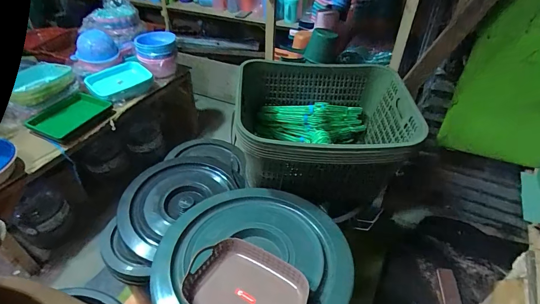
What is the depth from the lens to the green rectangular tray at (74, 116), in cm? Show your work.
Edge pixels: (25, 125), (112, 104)
True span across the view ≈ 39.9 cm
Apparent span = √((112 − 25)² + (125 − 104)²) = 89 px
Focal length ≈ 330 px
Distance from the camera = focal length × true span / apparent span = 330 × 39.9 / 89 = 147.9 cm
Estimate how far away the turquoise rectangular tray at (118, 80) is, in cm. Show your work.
Edge pixels: (88, 90), (148, 70)
True span across the view ≈ 32.2 cm
Apparent span = √((148 − 88)² + (90 − 70)²) = 63 px
Distance from the camera = focal length × true span / apparent span = 330 × 32.2 / 63 = 168.7 cm
